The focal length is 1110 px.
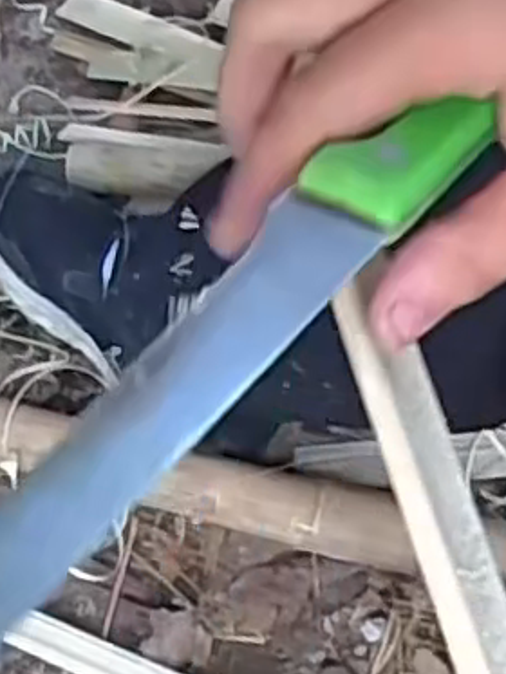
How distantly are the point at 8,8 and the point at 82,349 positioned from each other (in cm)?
35.6

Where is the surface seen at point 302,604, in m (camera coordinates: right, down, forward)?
(0.032, 0.171, 0.712)

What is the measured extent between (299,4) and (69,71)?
738mm

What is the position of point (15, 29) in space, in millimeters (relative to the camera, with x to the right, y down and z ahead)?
(-208, -269, 968)

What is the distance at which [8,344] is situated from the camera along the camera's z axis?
82.4 cm

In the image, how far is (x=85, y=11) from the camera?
96.2 centimetres

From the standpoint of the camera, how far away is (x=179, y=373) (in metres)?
0.189

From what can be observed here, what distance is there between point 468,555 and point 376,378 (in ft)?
0.144

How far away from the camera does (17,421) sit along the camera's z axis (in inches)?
29.21

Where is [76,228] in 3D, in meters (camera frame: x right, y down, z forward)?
(-0.122, -0.076, 0.771)

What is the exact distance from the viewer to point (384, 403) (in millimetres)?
246

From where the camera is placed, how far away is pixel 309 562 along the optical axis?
719 mm

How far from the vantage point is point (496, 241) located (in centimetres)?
23.4

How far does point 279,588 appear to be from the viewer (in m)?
0.719

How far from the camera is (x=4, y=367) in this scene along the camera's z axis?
82.5cm
